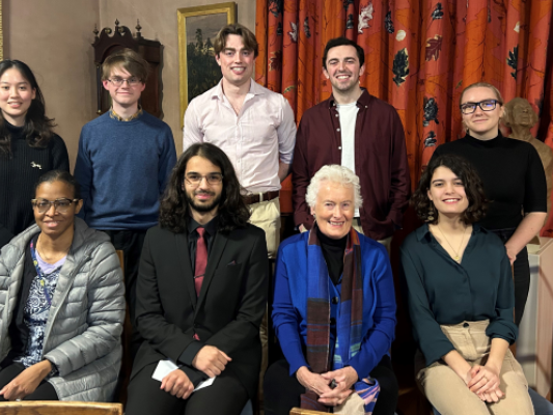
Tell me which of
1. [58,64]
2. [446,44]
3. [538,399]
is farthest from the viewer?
[58,64]

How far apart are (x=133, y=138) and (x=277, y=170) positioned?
0.63 meters

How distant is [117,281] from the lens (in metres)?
1.92

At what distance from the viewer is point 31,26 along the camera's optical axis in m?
3.56

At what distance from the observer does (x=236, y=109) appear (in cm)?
235

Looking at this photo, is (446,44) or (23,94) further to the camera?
(446,44)

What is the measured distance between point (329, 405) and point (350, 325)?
261mm

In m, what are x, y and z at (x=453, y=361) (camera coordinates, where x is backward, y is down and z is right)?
(-1.82, 0.50, 0.58)

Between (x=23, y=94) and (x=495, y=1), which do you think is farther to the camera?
(x=495, y=1)

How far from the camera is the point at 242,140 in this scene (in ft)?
7.58

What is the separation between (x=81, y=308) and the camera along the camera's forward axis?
6.07 ft

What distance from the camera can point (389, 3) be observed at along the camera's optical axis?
2.94m

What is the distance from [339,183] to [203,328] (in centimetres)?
68

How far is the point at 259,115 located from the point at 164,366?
1.11 metres

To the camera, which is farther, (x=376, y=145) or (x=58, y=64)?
(x=58, y=64)

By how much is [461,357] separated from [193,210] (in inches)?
40.8

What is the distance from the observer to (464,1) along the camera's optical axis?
2781 millimetres

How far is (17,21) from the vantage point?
3.46 m

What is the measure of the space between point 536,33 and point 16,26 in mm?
3013

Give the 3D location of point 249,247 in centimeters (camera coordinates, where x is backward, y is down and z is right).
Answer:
(-193, 14, -10)

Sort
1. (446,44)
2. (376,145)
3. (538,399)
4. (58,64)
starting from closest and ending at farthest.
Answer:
(538,399) < (376,145) < (446,44) < (58,64)

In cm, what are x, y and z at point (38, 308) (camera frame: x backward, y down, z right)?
(-185, 34, -81)

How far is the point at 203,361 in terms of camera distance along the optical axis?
1739 millimetres
